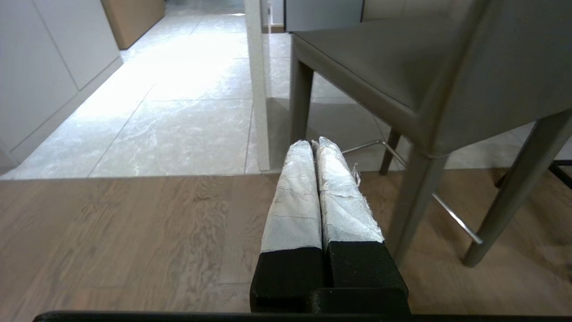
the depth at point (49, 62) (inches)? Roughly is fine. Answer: 52 in
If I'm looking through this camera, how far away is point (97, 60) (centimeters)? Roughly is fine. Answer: 165 cm
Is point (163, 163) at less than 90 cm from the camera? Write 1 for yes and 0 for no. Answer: 0
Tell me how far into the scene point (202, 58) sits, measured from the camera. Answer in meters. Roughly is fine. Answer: 2.02 m
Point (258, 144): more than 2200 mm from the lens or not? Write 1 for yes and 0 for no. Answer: 0
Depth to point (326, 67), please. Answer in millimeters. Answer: 542 mm
